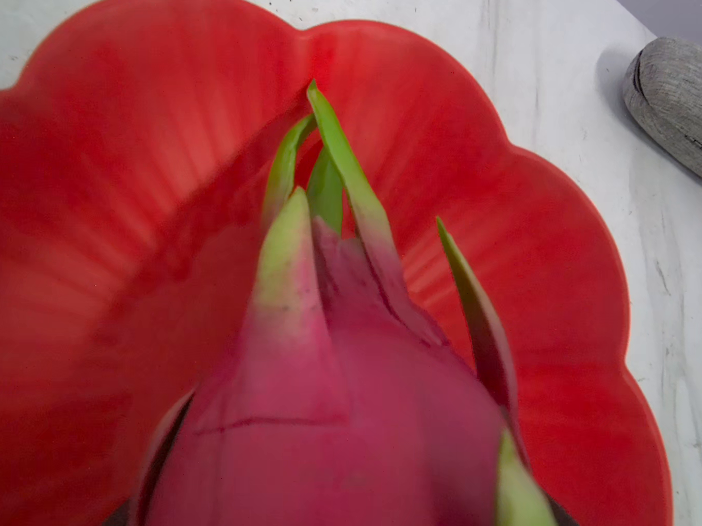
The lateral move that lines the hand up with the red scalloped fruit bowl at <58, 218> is 9 cm left.
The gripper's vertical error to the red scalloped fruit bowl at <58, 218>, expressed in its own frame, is 6 cm up.
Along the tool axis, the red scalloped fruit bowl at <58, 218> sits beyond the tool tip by 5 cm.
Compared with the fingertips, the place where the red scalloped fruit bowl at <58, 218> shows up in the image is higher.
